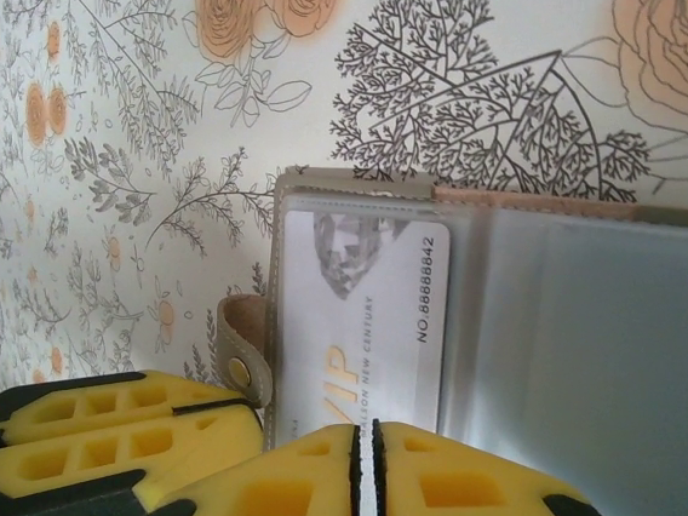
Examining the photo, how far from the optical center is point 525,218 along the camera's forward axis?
0.10 m

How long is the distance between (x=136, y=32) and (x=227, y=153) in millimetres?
88

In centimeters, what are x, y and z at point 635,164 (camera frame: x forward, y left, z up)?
(8.5, -5.4, 1.7)

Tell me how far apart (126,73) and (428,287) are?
18.5 cm

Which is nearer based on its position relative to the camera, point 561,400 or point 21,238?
point 561,400

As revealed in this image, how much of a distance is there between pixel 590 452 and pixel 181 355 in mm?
166

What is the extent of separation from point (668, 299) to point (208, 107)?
0.515 feet

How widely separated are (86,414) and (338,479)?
95 mm

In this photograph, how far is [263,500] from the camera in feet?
0.24

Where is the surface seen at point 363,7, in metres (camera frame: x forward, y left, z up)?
(0.124, -0.005, 0.066)

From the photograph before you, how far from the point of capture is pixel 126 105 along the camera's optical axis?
0.22m

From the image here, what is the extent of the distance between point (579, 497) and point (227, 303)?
12.3 centimetres

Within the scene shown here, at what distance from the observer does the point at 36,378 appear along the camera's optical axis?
36.1cm

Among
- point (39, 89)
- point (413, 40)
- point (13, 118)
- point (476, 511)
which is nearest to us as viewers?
point (476, 511)

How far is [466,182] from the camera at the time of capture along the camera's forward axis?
0.355 ft

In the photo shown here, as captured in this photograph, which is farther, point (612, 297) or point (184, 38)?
point (184, 38)

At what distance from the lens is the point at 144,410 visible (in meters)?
0.13

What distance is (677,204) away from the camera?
8.1cm

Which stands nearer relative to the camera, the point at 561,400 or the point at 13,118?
the point at 561,400

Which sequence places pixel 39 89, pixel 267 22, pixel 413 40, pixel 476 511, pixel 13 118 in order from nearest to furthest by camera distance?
pixel 476 511 → pixel 413 40 → pixel 267 22 → pixel 39 89 → pixel 13 118

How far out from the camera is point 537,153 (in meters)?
0.10

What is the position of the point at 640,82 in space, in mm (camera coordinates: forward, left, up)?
(83, -54, 32)

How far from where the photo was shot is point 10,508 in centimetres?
9.9
